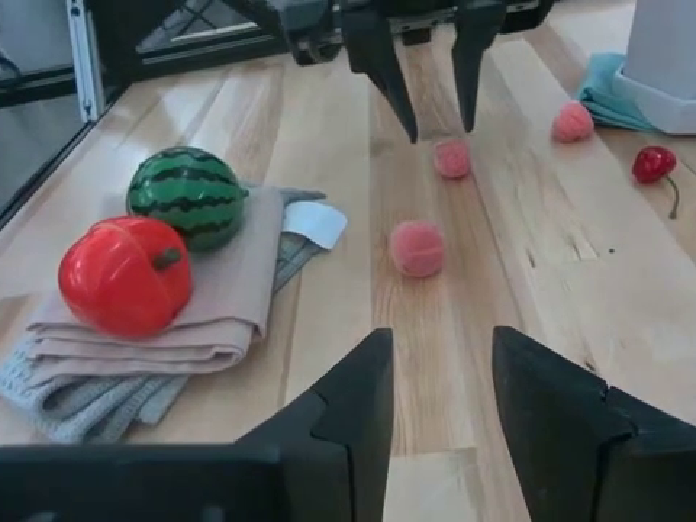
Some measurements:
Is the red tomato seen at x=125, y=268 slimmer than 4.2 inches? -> Yes
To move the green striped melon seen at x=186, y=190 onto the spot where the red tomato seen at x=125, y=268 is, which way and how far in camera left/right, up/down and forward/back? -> 0.5 inches to the left, 1.6 inches down, 1.4 inches back
